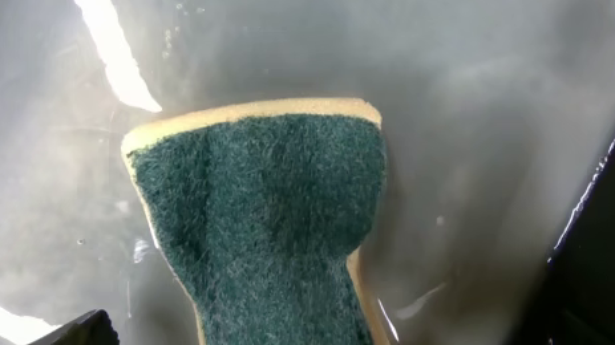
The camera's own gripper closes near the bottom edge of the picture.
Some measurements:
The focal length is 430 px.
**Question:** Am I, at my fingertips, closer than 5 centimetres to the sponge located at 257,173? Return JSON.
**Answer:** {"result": true}

